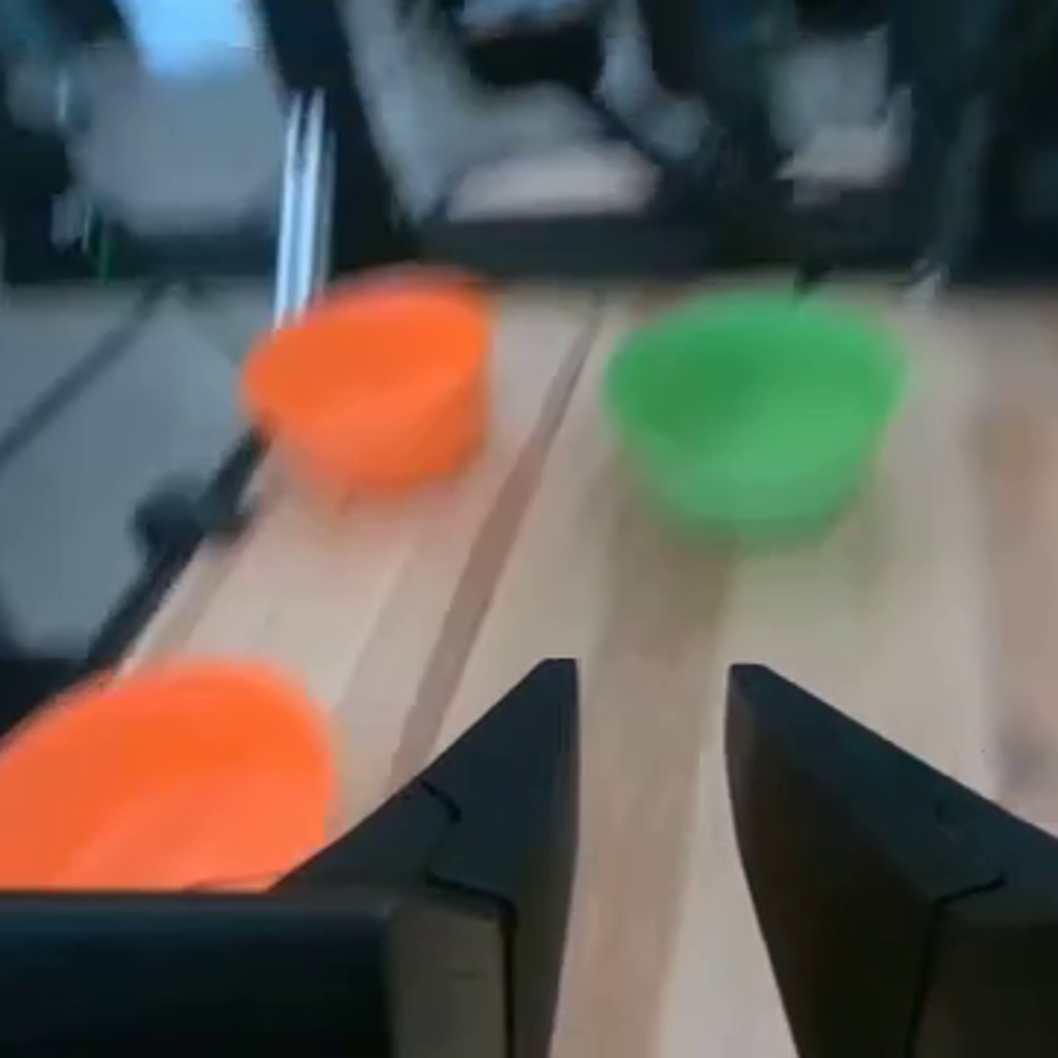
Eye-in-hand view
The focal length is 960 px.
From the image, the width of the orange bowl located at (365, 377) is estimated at 11 cm.
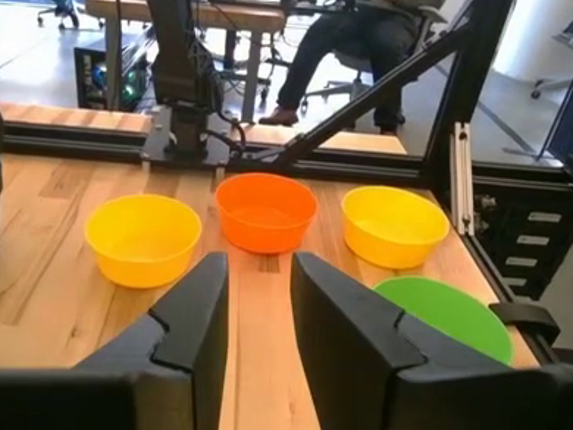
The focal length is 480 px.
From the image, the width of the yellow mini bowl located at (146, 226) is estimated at 11 cm.
